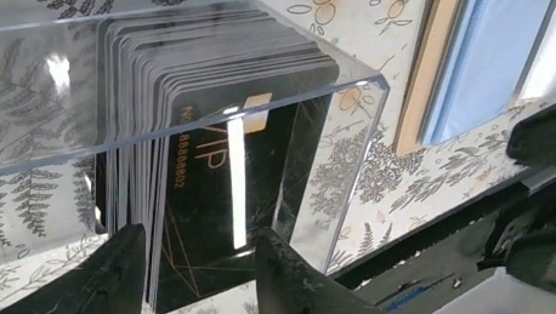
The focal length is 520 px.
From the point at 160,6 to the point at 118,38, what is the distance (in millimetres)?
18

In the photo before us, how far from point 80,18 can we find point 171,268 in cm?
8.1

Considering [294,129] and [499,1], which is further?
[499,1]

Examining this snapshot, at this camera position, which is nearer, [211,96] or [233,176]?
[211,96]

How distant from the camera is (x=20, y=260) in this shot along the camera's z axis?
183 mm

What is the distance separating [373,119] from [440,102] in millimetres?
41

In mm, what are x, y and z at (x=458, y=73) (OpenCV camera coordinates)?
(84, -40, 263)

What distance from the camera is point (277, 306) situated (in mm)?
103

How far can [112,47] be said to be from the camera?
15.4 centimetres

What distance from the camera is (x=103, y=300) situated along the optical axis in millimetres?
86

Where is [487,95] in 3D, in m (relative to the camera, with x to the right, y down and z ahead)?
(0.109, -0.032, 0.294)

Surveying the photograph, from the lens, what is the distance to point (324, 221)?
11.69 inches

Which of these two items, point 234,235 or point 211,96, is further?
point 234,235

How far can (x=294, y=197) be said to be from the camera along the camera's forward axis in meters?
0.18

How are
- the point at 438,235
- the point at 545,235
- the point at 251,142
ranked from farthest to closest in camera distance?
1. the point at 438,235
2. the point at 251,142
3. the point at 545,235

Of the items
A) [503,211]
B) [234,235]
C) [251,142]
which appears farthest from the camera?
[503,211]

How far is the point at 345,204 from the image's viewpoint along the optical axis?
296mm

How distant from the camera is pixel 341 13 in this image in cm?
21.0

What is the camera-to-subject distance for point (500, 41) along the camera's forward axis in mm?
268

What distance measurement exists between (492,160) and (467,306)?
24.0 cm

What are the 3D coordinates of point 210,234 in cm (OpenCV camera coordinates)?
(-2.2, 2.4, 16.2)

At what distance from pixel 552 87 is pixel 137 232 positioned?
277 millimetres

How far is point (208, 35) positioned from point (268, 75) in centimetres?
2.7
